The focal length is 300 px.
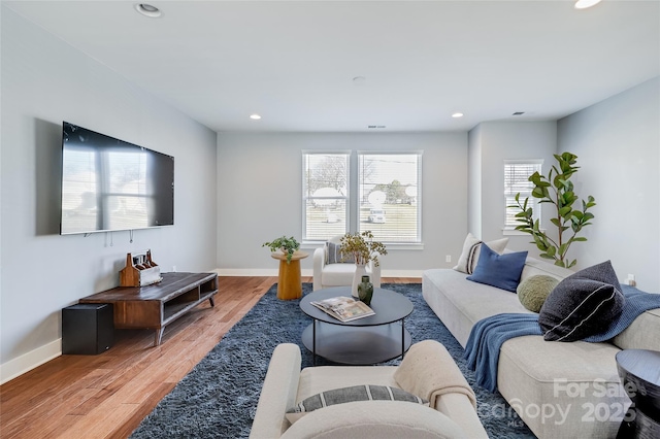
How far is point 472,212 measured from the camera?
199 inches

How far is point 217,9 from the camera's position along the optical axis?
208cm

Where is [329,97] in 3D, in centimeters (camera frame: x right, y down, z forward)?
(-1, -148, 364)

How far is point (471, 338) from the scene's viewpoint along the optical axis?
2213 millimetres

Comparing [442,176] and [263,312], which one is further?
[442,176]

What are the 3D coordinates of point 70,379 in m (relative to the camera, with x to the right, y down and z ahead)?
(-1.86, 1.15, 2.15)

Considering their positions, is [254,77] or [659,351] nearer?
[659,351]

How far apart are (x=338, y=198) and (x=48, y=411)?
4.27m

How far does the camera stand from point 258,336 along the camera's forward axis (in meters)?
2.84

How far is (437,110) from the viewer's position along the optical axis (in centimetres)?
413

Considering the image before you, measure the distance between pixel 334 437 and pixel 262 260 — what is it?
4975 millimetres

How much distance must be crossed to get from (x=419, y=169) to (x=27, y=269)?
5046mm

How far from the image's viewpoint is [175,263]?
4.18 m

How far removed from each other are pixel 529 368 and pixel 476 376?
0.56 meters

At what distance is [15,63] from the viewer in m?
2.15

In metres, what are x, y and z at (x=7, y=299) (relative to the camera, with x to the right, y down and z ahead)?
(-2.27, 0.56, 2.11)

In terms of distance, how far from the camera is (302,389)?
1.34 meters

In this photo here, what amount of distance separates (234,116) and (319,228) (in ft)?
7.48

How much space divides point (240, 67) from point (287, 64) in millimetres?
467

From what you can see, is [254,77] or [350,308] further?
[254,77]

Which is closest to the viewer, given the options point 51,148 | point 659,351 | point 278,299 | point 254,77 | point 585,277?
point 659,351

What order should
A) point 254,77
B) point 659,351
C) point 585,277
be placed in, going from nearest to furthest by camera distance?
1. point 659,351
2. point 585,277
3. point 254,77

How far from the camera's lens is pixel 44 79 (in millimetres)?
2359
